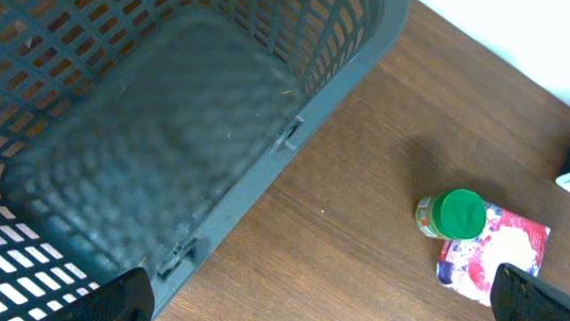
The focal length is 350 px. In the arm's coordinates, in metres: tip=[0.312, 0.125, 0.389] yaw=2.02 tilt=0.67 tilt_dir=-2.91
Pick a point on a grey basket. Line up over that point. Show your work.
Grey basket: at (175, 110)
Spot straight below the gripper: (276, 242)
Offset right in the image: about -0.144 m
Offset up in the image: about 0.176 m
Image right, in the arm's axes = (cos(yaw), sin(yaw)) = (cos(2.02), sin(2.02)) = (-0.434, 0.901)
Image up, in the arm's axes = (-sin(yaw), cos(yaw)) = (-0.901, -0.434)
Move = offset right * image right + offset up * image up = -0.144 * (-0.434, 0.901) + 0.176 * (-0.901, -0.434) = (-0.096, -0.206) m
New position = tip + move = (0.312, 0.125) + (-0.096, -0.206) = (0.216, -0.081) m
Length of the move = sqrt((-0.096)^2 + (-0.206)^2) = 0.227 m
Lined up before the move (within 0.02 m)? 0.227 >= 0.02, so no
